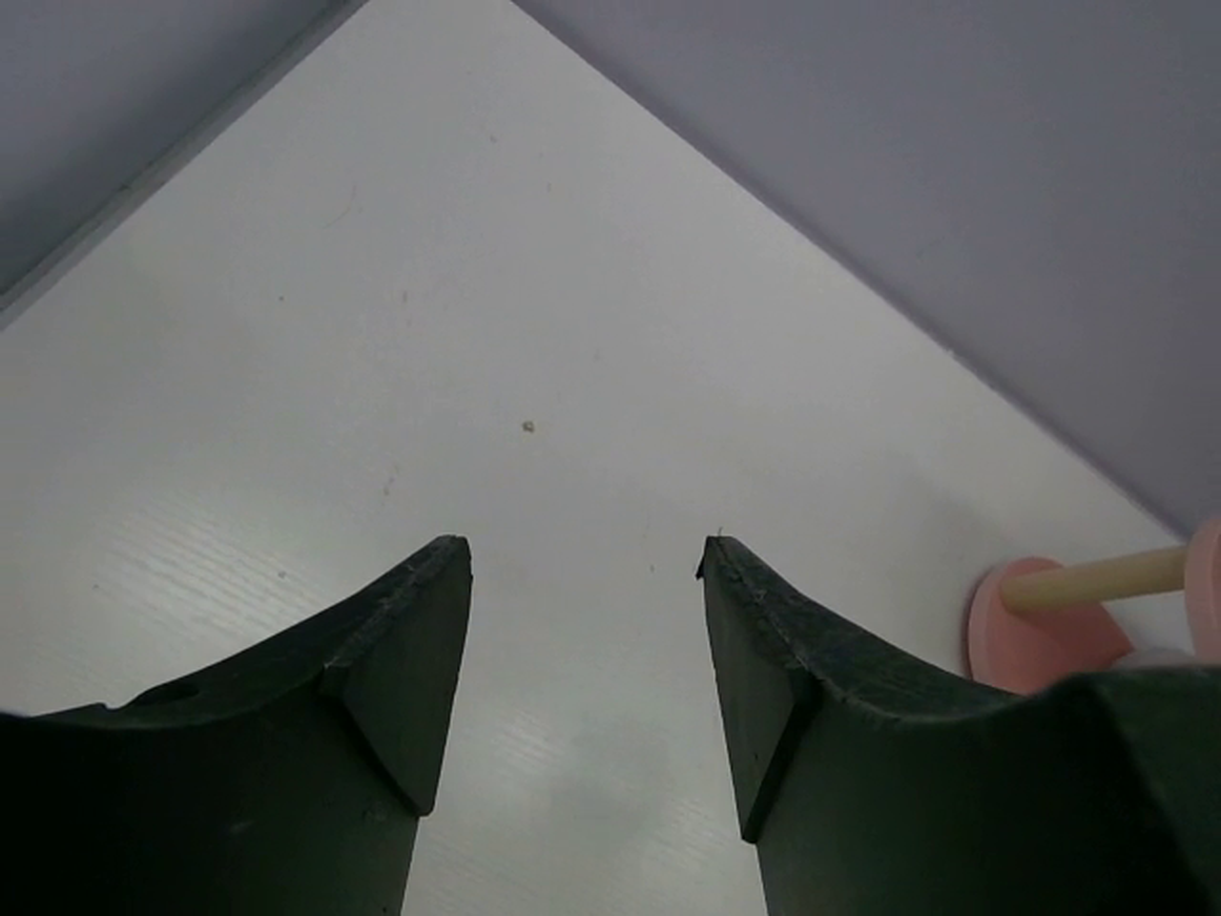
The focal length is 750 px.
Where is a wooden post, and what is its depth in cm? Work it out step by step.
Pixel: (1117, 579)
Endpoints: (1003, 600), (1183, 567)
Span in the image = √((1183 − 1003)² + (600 − 567)²) = 183 px
Real span ≈ 13.5 cm
Distance = focal length × real span ÷ span in the image = 750 × 13.5 ÷ 183 = 55.3 cm
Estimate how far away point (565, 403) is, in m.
0.513
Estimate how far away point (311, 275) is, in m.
0.461
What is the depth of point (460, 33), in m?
0.571
